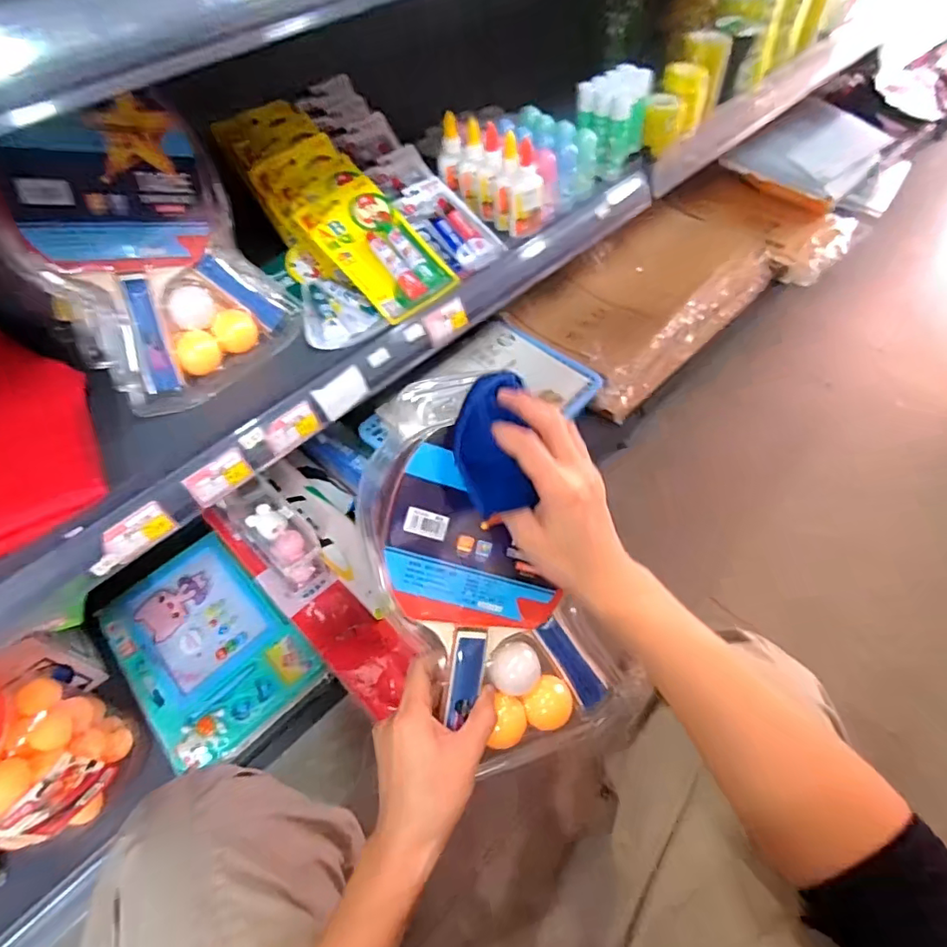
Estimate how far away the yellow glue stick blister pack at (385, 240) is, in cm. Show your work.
Endpoints: (327, 194), (427, 304)
Real span ≈ 16.1 cm
Span in pixels = √((427 − 327)² + (304 − 194)²) = 149 px
Focal length ≈ 540 px
Depth = focal length × real span ÷ span in pixels = 540 × 16.1 ÷ 149 = 58.3 cm
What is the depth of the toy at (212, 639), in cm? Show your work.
Endpoints: (147, 575), (264, 732)
Real span ≈ 27.1 cm
Span in pixels = √((264 − 147)² + (732 − 575)²) = 196 px
Depth = focal length × real span ÷ span in pixels = 540 × 27.1 ÷ 196 = 74.7 cm
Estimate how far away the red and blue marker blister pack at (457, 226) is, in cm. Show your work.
Endpoints: (408, 186), (488, 265)
Real span ≈ 12.8 cm
Span in pixels = √((488 − 408)² + (265 − 186)²) = 112 px
Depth = focal length × real span ÷ span in pixels = 540 × 12.8 ÷ 112 = 61.7 cm
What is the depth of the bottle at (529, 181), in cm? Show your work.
Endpoints: (526, 136), (522, 238)
Real span ≈ 11.3 cm
Span in pixels = √((526 − 522)² + (238 − 136)²) = 102 px
Depth = focal length × real span ÷ span in pixels = 540 × 11.3 ÷ 102 = 59.8 cm
